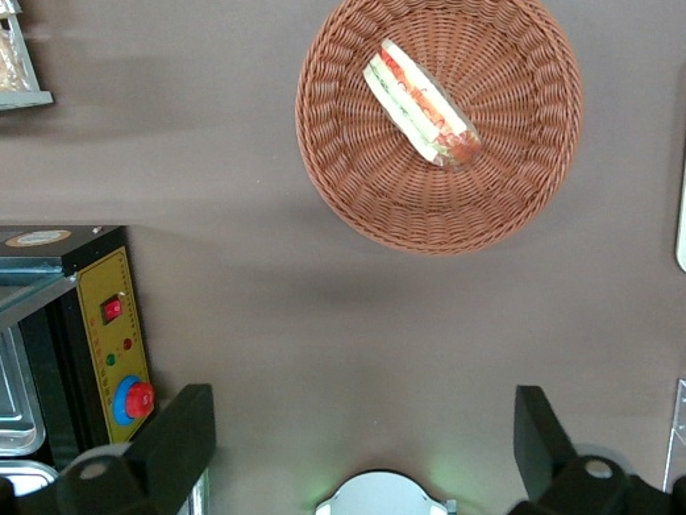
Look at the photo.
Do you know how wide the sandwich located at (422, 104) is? around 2.1 inches
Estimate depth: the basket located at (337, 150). around 22.4 inches
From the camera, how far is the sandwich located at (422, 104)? around 18.7 inches
